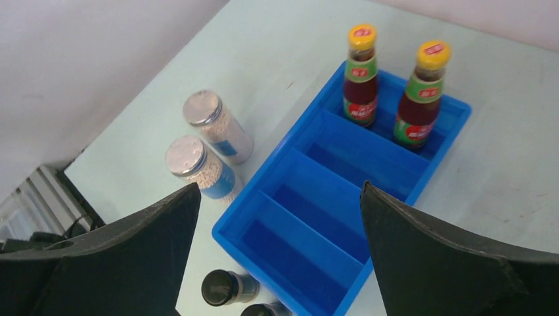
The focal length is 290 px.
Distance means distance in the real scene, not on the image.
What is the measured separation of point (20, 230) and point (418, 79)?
2.567 ft

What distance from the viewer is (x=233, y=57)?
645 mm

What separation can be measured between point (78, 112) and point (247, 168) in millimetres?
451

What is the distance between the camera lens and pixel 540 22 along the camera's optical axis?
1.489 feet

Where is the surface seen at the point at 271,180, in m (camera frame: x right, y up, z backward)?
(-0.015, -0.034, -0.444)

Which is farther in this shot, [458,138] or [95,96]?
[95,96]

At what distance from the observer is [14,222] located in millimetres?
597

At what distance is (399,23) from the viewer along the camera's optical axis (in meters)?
0.570

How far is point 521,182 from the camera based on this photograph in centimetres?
39.9

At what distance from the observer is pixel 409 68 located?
0.522 meters

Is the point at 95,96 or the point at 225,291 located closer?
the point at 225,291

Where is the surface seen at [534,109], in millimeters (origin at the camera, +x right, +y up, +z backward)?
(393, 75, -436)

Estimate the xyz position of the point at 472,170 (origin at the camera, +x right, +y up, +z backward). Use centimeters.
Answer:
(28.6, -1.9, -42.1)

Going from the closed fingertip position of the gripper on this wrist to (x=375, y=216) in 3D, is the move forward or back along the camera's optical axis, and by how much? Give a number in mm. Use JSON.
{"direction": "back", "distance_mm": 24}

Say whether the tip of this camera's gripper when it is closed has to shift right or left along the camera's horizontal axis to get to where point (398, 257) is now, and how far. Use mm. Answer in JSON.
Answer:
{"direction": "right", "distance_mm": 44}

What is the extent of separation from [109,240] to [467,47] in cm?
61.9

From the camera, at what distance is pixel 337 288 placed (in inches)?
15.58

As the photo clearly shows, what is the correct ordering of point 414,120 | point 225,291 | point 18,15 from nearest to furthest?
1. point 225,291
2. point 414,120
3. point 18,15

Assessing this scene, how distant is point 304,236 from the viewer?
43.6cm

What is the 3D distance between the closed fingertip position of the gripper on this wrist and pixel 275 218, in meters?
0.319

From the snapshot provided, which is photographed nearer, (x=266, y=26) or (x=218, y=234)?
(x=218, y=234)

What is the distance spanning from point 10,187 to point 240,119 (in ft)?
1.793

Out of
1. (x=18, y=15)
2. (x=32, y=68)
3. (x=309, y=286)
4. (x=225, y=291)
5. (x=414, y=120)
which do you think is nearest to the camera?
(x=225, y=291)

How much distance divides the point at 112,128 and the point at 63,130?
11.5 cm

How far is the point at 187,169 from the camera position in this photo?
0.365 m

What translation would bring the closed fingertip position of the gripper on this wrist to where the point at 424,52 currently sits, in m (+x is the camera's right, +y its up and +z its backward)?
(0.152, 0.129, -0.149)

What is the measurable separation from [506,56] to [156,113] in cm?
68.6
